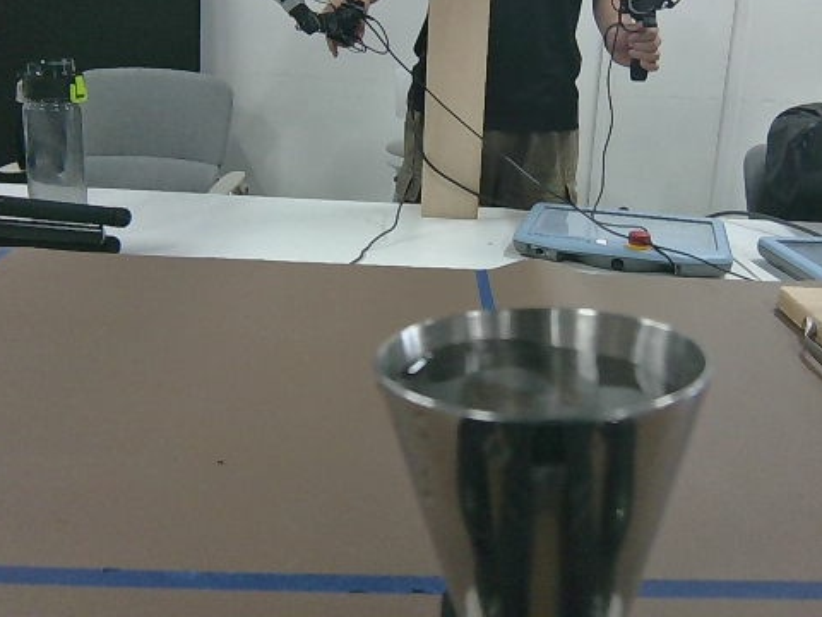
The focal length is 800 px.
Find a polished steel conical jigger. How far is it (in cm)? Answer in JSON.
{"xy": [577, 463], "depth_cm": 19.3}
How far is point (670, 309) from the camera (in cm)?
62.7
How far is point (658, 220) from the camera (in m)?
1.232
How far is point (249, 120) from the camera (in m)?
2.539
